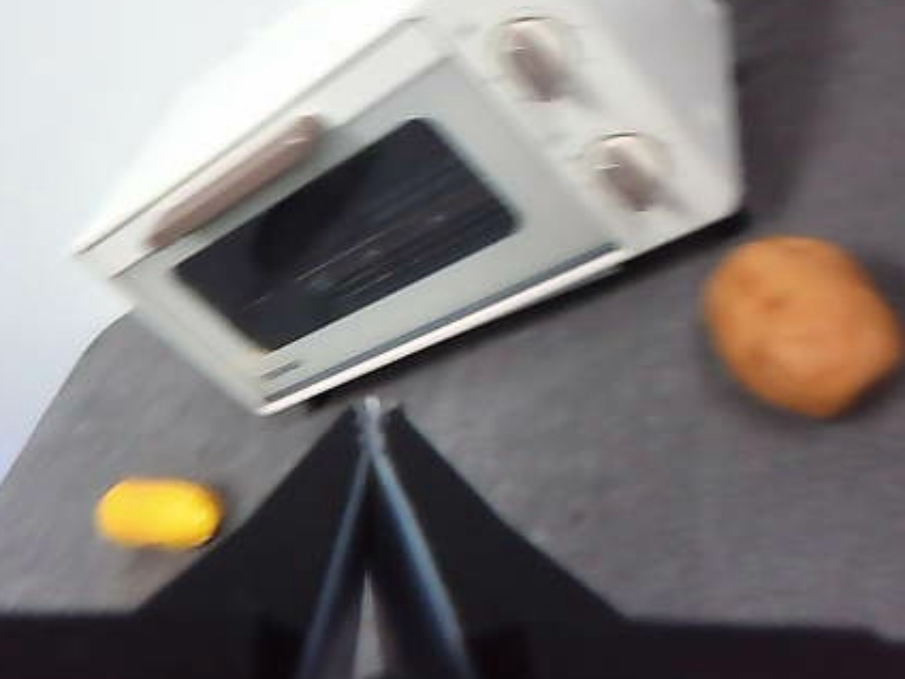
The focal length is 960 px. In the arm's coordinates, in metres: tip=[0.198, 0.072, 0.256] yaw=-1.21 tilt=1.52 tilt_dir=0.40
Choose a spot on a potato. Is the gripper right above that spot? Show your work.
Potato: at (805, 325)
Spot straight below the gripper: below the image
Offset right in the image ≈ 0.068 m
Offset up in the image ≈ 0.207 m
Image right, in the arm's axes = (cos(yaw), sin(yaw)) = (cos(-1.21), sin(-1.21)) = (0.353, -0.936)
Image up, in the arm's axes = (-sin(yaw), cos(yaw)) = (0.936, 0.353)
Move = offset right × image right + offset up × image up = 0.068 × (0.353, -0.936) + 0.207 × (0.936, 0.353) = (0.218, 0.009) m
Target = tip + move = (0.198, 0.072) + (0.218, 0.009) = (0.416, 0.081) m
Length of the move = √(0.218² + 0.009²) = 0.218 m
Lined up (within 0.02 m)? 0.218 ≥ 0.02, so no
